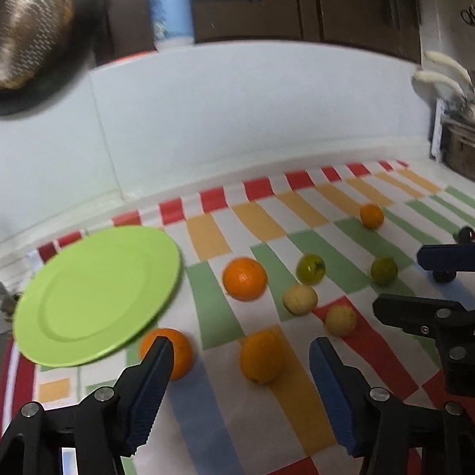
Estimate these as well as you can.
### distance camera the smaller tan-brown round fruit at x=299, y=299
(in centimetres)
22.0 centimeters

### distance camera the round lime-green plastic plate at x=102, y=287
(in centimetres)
28.0 centimeters

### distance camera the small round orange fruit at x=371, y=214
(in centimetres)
30.5 centimeters

